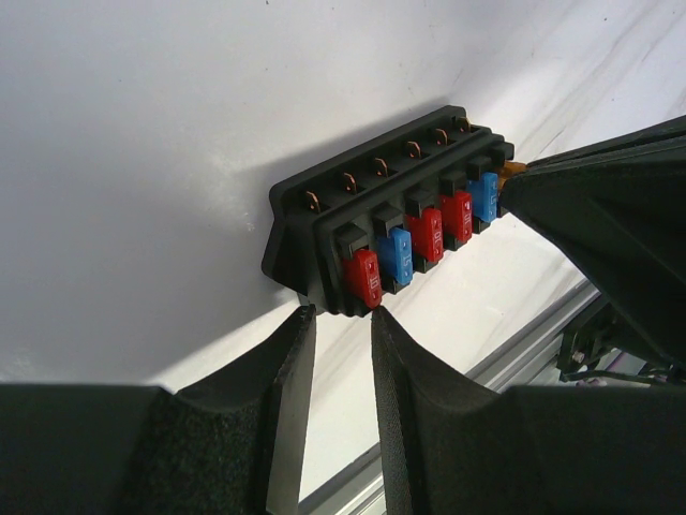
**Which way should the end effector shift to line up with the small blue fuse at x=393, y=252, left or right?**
right

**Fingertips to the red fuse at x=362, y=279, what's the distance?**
~2.9 centimeters

